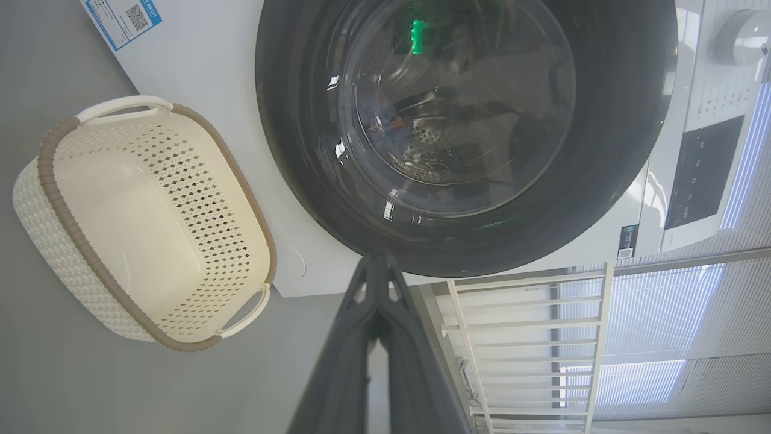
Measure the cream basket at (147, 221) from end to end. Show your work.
True size ~ 28.0 cm
Endpoints: (79, 113), (221, 339)
Size in the image = sqrt((221 - 79)**2 + (339 - 113)**2) = 267 px
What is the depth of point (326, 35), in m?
0.332
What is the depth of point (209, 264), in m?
0.491
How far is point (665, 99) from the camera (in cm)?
29.0
